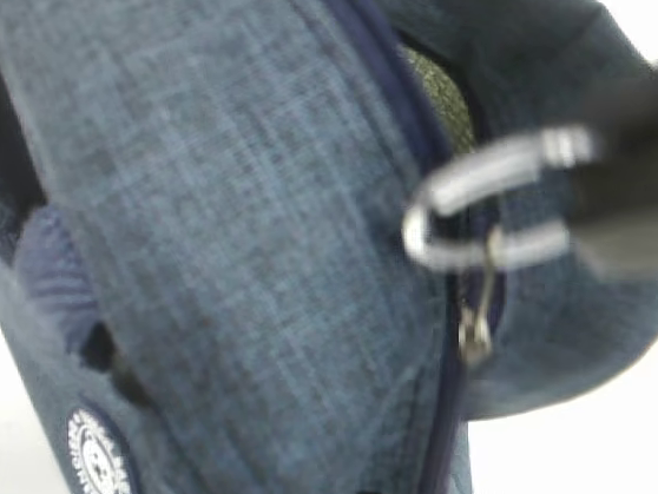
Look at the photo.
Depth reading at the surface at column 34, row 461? about 0.252 m
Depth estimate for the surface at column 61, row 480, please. about 0.250 m
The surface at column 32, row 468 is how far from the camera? about 0.250 m
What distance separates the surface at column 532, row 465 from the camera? about 0.282 m
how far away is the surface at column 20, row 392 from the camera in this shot about 0.265 m
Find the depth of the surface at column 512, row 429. about 0.290 m
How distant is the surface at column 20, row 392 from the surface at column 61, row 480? about 0.045 m
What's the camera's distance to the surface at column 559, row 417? about 0.296 m
